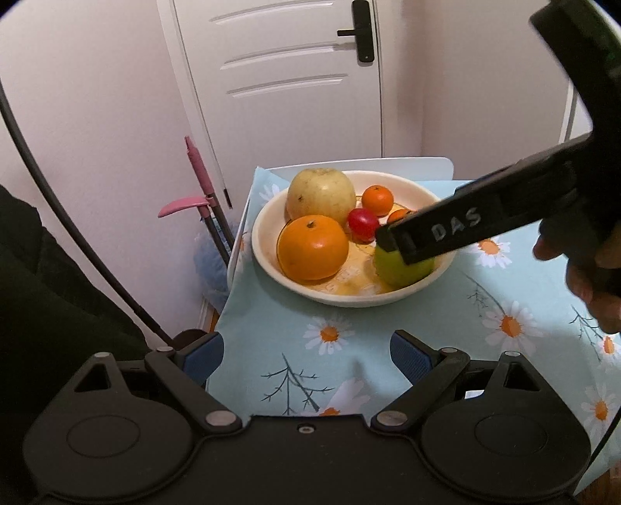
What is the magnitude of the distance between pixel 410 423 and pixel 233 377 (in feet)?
0.579

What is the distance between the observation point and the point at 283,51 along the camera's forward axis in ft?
2.906

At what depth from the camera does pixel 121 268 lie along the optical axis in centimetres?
68.2

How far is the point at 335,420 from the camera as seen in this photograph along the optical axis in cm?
6.2

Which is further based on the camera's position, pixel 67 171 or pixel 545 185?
pixel 67 171

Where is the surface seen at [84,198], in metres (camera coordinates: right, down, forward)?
(-0.543, -0.174, 0.534)

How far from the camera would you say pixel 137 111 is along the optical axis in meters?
0.719

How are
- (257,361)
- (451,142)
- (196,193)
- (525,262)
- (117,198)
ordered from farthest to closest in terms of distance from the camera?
(196,193), (451,142), (117,198), (525,262), (257,361)

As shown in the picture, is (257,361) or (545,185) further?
(257,361)

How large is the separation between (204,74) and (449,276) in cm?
119.0

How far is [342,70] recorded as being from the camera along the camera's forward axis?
0.943 metres

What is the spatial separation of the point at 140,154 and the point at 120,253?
33.3 centimetres

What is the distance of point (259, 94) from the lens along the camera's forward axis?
3.337ft

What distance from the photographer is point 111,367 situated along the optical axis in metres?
0.076

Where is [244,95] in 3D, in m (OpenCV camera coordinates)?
(-0.262, -0.715, 1.017)

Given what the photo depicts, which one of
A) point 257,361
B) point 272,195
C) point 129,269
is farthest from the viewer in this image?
point 129,269

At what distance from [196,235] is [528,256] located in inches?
45.97

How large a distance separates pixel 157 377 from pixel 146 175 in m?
0.934

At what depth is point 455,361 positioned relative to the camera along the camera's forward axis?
0.285 ft

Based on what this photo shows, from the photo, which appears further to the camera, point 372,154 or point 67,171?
point 372,154

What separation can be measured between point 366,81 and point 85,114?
1005 mm

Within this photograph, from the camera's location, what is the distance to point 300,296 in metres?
0.260

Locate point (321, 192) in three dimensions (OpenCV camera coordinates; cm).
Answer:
(1.3, -7.4, 27.3)
